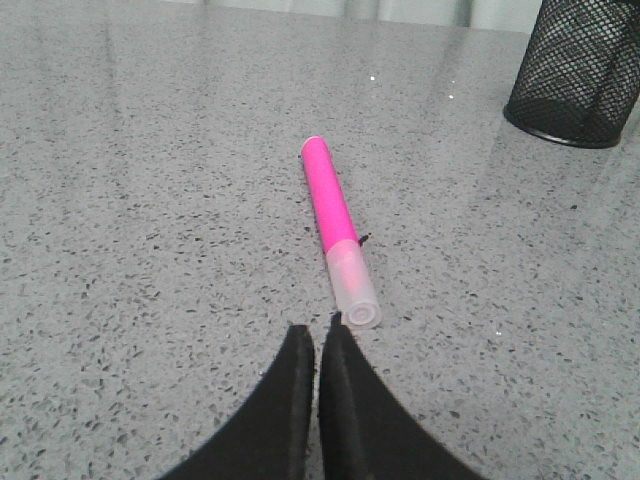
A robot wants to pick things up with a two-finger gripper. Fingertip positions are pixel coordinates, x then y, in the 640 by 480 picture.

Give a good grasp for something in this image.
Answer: [[290, 217], [366, 216]]

